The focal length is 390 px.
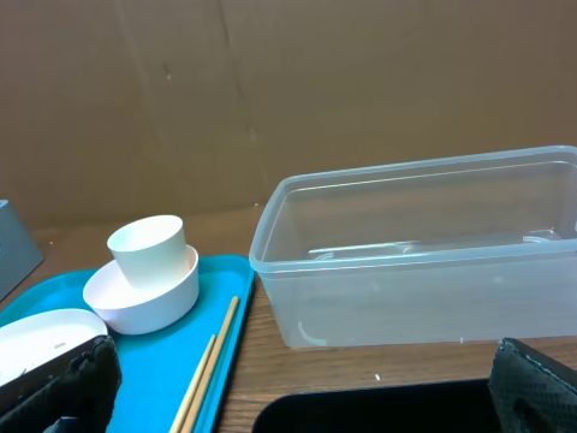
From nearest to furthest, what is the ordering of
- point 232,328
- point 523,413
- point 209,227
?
point 523,413, point 232,328, point 209,227

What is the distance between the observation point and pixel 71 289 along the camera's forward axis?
510mm

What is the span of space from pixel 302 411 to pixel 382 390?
5.4cm

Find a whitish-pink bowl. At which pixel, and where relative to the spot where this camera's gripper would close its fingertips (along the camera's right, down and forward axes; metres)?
(144, 304), offset (-0.137, 0.048, 0.273)

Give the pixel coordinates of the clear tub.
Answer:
[463, 254]

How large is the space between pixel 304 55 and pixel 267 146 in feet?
0.466

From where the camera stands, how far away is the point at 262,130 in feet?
1.936

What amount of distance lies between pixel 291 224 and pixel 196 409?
0.205 m

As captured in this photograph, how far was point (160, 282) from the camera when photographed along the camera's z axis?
0.395 m

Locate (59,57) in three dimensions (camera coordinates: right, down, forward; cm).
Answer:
(-33.6, -23.4, 58.0)

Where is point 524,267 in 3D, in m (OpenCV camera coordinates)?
(0.165, 0.036, 0.265)

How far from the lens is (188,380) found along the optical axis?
33.4 centimetres

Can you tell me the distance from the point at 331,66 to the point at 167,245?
329 millimetres

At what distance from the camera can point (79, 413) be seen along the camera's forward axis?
8.2 centimetres

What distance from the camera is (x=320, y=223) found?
459 millimetres

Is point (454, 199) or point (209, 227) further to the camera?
point (209, 227)

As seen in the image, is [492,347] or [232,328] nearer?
[492,347]

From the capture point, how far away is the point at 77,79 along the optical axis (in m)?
0.593

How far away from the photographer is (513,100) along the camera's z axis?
1.706 feet

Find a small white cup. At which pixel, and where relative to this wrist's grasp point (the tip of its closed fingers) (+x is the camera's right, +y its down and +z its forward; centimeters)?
[152,251], offset (-13.4, 0.0, 28.5)
